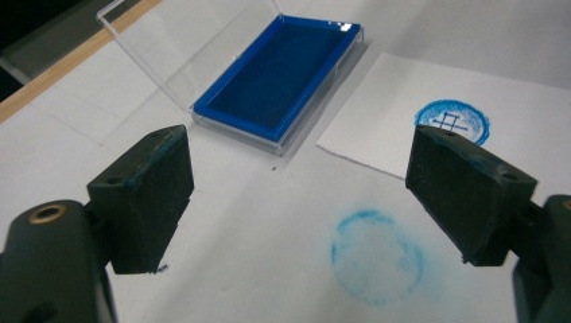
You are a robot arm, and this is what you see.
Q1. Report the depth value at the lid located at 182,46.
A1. About 31.2 cm.

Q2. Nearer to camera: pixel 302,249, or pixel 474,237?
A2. Pixel 474,237.

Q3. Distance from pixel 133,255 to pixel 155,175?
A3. About 2.0 cm.

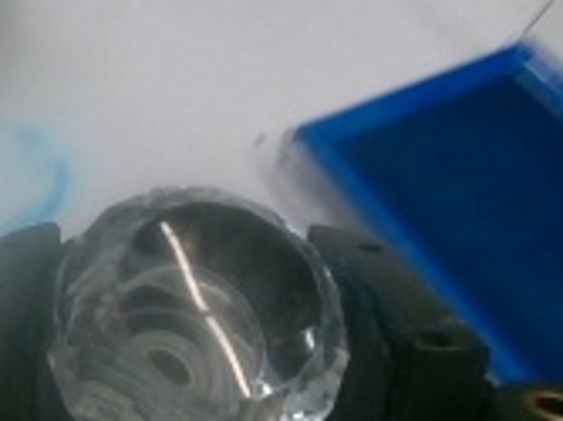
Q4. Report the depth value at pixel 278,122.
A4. About 23.3 cm.

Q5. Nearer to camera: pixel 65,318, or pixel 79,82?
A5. Pixel 65,318.

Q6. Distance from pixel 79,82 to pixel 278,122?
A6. About 6.4 cm.

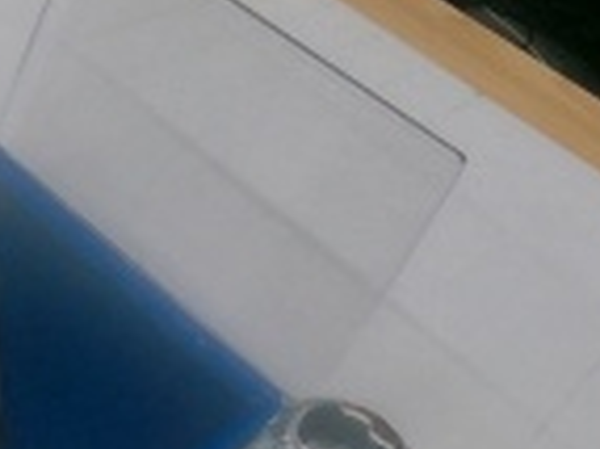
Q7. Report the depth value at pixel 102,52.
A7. About 27.5 cm.

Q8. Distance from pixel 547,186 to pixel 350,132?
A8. About 17.7 cm.

